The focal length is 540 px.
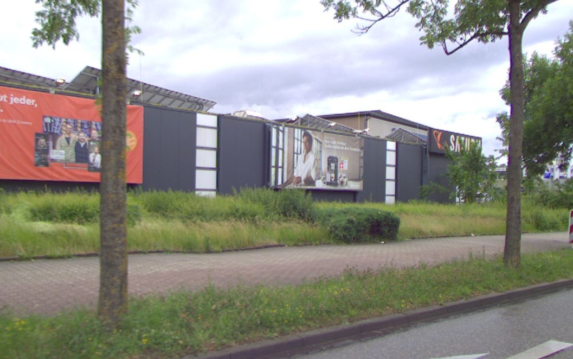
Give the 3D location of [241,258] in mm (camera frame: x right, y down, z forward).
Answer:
(-1001, 1664, 11707)

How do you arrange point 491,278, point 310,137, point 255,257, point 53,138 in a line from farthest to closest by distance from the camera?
point 310,137, point 53,138, point 255,257, point 491,278

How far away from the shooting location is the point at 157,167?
944 inches

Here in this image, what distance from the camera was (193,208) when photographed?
1528 centimetres

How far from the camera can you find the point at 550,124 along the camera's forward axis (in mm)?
18500

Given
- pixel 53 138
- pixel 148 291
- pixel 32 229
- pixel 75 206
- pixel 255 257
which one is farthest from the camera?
pixel 53 138

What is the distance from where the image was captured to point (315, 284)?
8078mm

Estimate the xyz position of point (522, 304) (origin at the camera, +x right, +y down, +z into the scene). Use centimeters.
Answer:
(367, 188, 864)

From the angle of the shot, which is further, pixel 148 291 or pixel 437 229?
pixel 437 229

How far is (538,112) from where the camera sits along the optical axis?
1863 centimetres

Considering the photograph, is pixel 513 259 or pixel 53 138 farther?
pixel 53 138

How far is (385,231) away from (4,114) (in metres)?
14.0

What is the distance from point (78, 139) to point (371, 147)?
20.0 metres

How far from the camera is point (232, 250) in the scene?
1340cm

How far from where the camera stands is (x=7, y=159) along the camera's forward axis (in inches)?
746

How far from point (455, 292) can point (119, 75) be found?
5973 millimetres

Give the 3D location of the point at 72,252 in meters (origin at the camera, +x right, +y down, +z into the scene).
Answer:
(-4.32, 1.42, 10.52)

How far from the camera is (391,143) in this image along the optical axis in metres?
37.4

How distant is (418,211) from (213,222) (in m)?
14.3

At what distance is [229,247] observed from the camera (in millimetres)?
13504

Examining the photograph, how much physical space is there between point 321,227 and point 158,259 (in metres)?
6.77

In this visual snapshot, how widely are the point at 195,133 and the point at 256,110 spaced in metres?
8.93

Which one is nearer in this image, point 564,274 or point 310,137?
point 564,274
